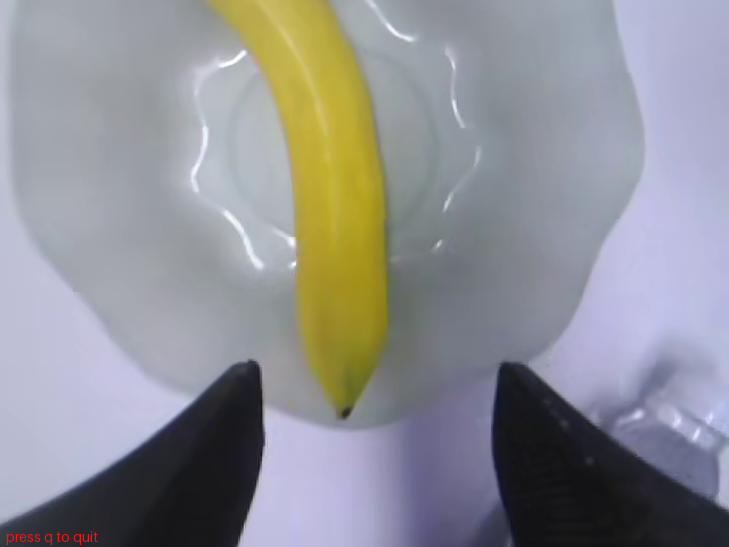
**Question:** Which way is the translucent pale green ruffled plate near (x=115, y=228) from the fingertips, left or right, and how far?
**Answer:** 9.8 cm left.

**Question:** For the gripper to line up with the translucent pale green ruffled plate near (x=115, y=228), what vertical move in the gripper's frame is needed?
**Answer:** 0.4 cm up.

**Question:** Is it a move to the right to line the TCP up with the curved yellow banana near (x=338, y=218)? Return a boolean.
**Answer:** False

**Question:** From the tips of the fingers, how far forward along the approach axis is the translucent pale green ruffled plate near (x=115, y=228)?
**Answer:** ~10.2 cm.

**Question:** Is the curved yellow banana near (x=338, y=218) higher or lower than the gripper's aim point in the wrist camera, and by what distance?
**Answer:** 1.1 cm up.

